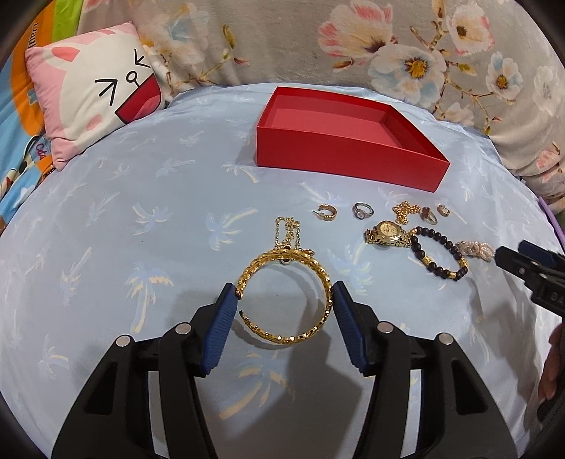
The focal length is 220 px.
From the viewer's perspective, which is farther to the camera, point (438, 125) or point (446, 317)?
point (438, 125)

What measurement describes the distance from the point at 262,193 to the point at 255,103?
0.969 feet

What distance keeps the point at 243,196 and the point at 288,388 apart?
0.533ft

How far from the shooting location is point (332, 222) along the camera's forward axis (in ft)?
0.608

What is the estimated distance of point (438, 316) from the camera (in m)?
0.124

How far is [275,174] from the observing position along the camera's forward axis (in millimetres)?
230

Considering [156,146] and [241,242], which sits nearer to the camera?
[241,242]

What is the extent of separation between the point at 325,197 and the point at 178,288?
15.5 centimetres

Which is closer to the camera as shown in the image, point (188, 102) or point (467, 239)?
point (467, 239)

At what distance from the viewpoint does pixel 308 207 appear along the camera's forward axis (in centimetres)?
19.6

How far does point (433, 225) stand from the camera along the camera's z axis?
0.638 feet

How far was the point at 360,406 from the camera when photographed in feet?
0.284

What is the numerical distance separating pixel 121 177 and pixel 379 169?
32.0 cm

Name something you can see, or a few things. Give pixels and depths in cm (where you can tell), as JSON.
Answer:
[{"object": "textured gold bangle", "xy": [286, 295]}, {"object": "glossy blue bedsheet", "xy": [141, 219], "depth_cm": 17.1}]

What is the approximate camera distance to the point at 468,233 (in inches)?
7.55

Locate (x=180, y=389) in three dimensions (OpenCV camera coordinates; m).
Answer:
(-0.029, 0.045, 0.044)

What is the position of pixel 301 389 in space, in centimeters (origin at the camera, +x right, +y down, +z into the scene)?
(1.0, 8.8, 9.5)

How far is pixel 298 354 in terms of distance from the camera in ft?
0.360
